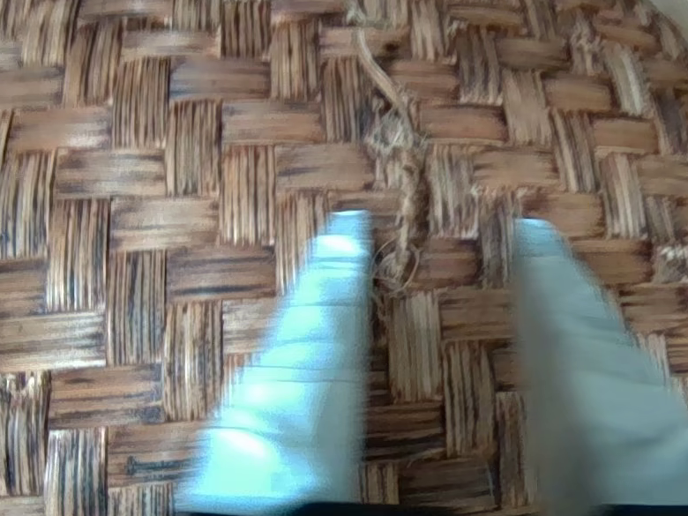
From the lens, the small twine knot located at (413, 187) is about 14.8 cm away.
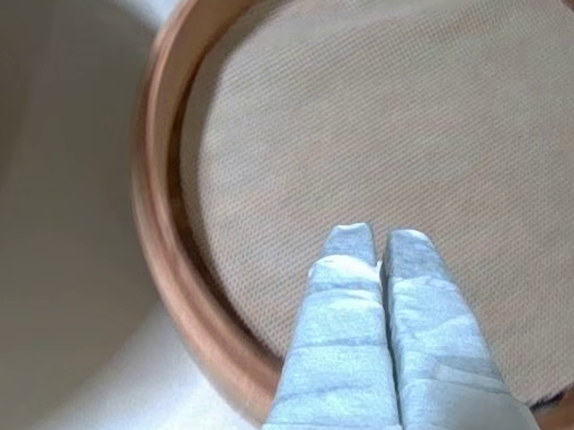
From the lens, the point at (543, 4) is about 36.7 cm away.
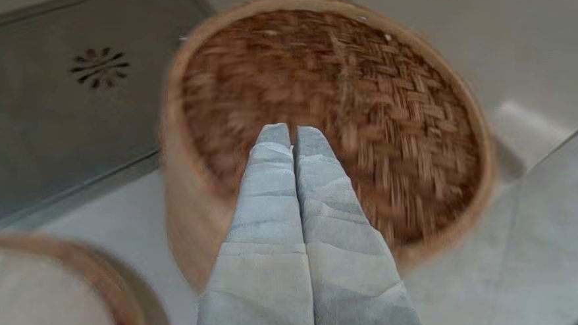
From the lens, the lid located at (358, 102) is about 37.5 cm away.
